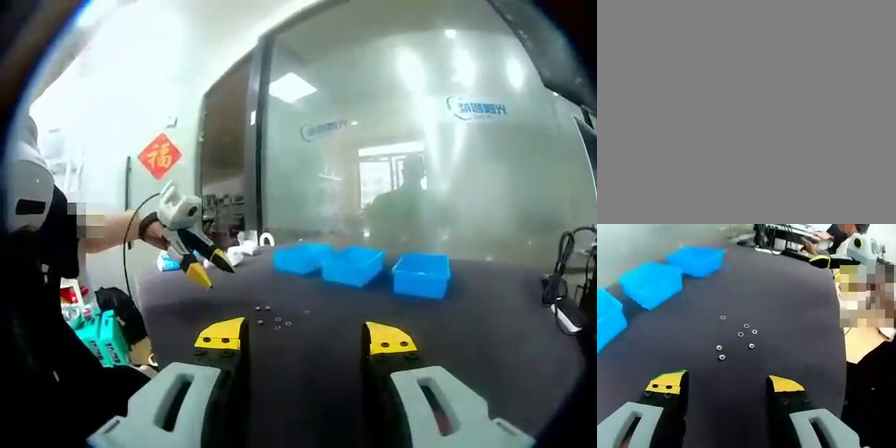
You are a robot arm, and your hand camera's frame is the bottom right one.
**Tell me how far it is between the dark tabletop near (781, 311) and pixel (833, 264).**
Best guess: 170 mm.

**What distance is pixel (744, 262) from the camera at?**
I'd say 473 mm.

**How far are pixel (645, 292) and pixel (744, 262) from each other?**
They're about 365 mm apart.

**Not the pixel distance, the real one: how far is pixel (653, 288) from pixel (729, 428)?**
approx 278 mm

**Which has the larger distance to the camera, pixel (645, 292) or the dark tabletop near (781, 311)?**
I think the dark tabletop near (781, 311).

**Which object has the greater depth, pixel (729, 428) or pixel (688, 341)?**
It's pixel (688, 341).

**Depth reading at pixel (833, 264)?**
Approximately 258 mm.

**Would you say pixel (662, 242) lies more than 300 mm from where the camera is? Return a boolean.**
true

